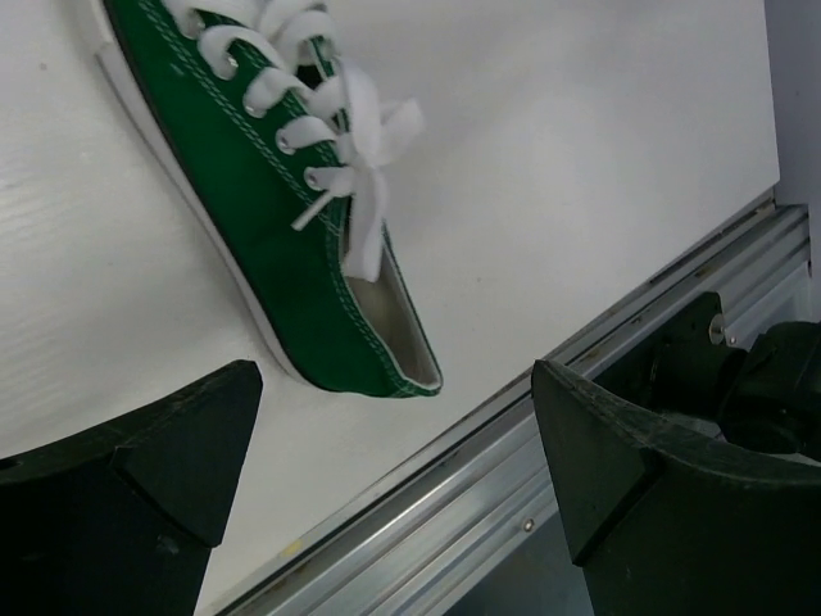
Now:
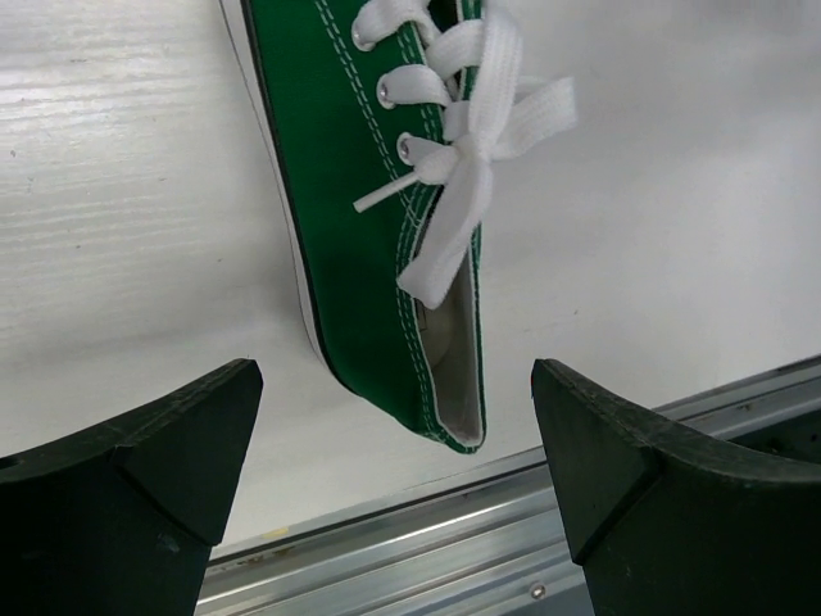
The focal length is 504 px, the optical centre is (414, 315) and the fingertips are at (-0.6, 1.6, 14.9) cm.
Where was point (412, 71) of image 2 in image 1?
[301, 122]
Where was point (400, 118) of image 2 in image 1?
[302, 158]
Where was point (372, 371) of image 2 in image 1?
[338, 362]
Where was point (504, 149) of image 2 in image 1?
[385, 157]
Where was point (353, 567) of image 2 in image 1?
[364, 561]
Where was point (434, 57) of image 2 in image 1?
[314, 108]
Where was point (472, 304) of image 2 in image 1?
[398, 282]
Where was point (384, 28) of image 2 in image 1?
[272, 99]
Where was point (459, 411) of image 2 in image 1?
[416, 364]
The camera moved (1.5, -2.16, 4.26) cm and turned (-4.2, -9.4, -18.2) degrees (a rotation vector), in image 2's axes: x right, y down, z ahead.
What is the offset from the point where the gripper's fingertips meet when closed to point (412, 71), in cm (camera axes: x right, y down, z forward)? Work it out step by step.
Same point in image 1: (301, 122)
Lens distortion: small
Corrected for the turn = (301, 122) rotated by (4.2, 9.4, 18.2) degrees = (454, 68)
Parallax in x = 454 − 412 = 42 px
Pixels from centre = 454 − 414 = 40 px
Depth = (focal length × move right − pixels from centre × move ahead) ÷ parallax = (504 × 1.5 − 40 × 4.26) ÷ 42 = (756 − 170.4) ÷ 42 = 585.6 ÷ 42 = 13.9 cm
Right of the camera = (x − centre x) × depth ÷ focal length = (412 − 414) × 13.9 ÷ 504 = -0.1 cm
Down from the camera = (y − centre y) × depth ÷ focal length = (71 − 315) × 13.9 ÷ 504 = -6.7 cm
From the fingertips = (right, down, depth) − fingertips = (-0.1, -6.7, 13.9) − (-0.6, 1.6, 14.9) = (0.5, -8.3, -1.0) cm
Would closing now pinch that exact spot? no
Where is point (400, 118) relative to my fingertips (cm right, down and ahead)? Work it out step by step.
Same point in image 1: (302, 158)
Lens distortion: small
Corrected for the turn = (302, 158) rotated by (4.2, 9.4, 18.2) degrees = (444, 105)
Parallax in x = 444 − 400 = 44 px
Pixels from centre = 444 − 414 = 30 px
Depth = (focal length × move right − pixels from centre × move ahead) ÷ parallax = (504 × 1.5 − 30 × 4.26) ÷ 44 = (756 − 127.8) ÷ 44 = 628.2 ÷ 44 = 14.3 cm
Right of the camera = (x − centre x) × depth ÷ focal length = (400 − 414) × 14.3 ÷ 504 = -0.4 cm
Down from the camera = (y − centre y) × depth ÷ focal length = (118 − 315) × 14.3 ÷ 504 = -5.6 cm
From the fingertips = (right, down, depth) − fingertips = (-0.4, -5.6, 14.3) − (-0.6, 1.6, 14.9) = (0.2, -7.2, -0.6) cm
Would closing now pinch that exact spot? no
